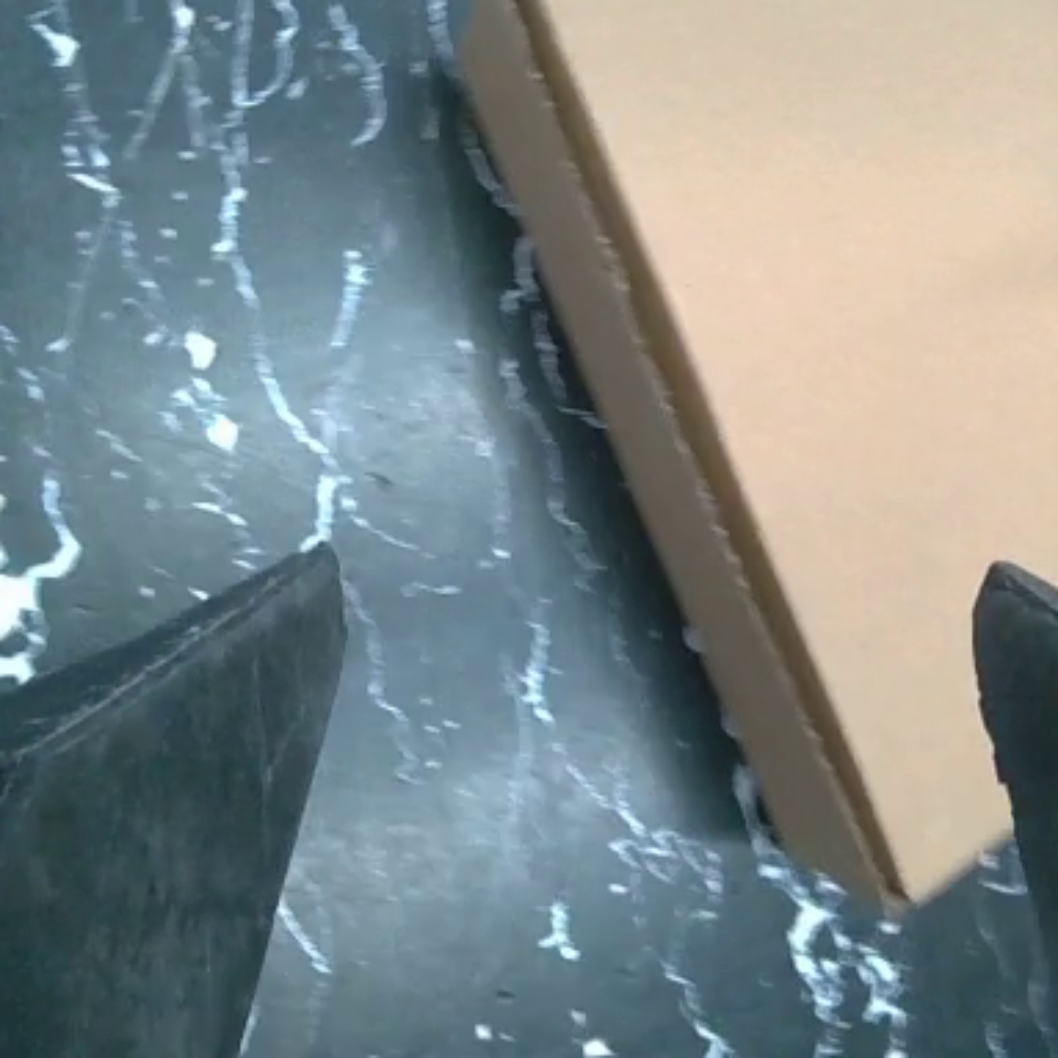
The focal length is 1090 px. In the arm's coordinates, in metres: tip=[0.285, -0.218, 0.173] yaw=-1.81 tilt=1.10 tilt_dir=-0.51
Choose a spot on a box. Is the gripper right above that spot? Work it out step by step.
Box: at (805, 136)
Where the gripper would land: (388, 604)
Offset right in the picture ≈ 0.088 m
Offset up in the picture ≈ 0.123 m
Picture right, in the arm's axes = (cos(yaw), sin(yaw)) = (cos(-1.81), sin(-1.81)) = (-0.237, -0.972)
Picture up, in the arm's axes = (-sin(yaw), cos(yaw)) = (0.972, -0.237)
Move = offset right × picture right + offset up × picture up = 0.088 × (-0.237, -0.972) + 0.123 × (0.972, -0.237) = (0.099, -0.115) m
Goal = tip + move = (0.285, -0.218) + (0.099, -0.115) = (0.384, -0.333) m
Length of the move = √(0.099² + (-0.115)²) = 0.152 m
Lined up (within 0.02 m)? 0.152 ≥ 0.02, so no
